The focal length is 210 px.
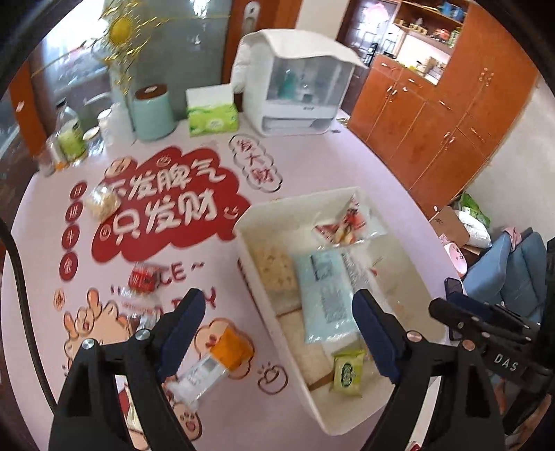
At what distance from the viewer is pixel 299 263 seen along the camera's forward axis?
1.080ft

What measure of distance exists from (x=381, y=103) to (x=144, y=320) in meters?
2.253

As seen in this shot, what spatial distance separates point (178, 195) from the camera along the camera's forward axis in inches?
15.00

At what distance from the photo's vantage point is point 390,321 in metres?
0.079

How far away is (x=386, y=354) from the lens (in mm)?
68

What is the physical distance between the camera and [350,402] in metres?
0.231

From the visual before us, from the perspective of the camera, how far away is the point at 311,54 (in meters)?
0.340

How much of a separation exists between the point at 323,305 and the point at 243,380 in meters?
0.153

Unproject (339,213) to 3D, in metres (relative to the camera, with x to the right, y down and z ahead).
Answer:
(0.123, -0.043, 0.403)

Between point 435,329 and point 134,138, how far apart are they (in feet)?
2.589

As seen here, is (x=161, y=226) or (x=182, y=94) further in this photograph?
(x=182, y=94)

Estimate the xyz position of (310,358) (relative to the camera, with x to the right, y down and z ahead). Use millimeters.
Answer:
(50, 178, 270)

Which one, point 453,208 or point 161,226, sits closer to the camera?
point 161,226

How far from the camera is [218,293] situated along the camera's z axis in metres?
0.301

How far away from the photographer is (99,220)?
0.994 ft

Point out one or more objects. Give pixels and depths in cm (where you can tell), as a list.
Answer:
- pale puffed snack [100,203]: 29.8 cm
- pale blue pack [324,295]: 28.6 cm
- orange-and-white snack [215,364]: 22.9 cm
- mint canister [152,113]: 39.3 cm
- white dish cabinet [298,87]: 43.8 cm
- white bin [263,309]

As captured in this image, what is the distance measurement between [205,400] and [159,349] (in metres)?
0.240

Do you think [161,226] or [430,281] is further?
[430,281]
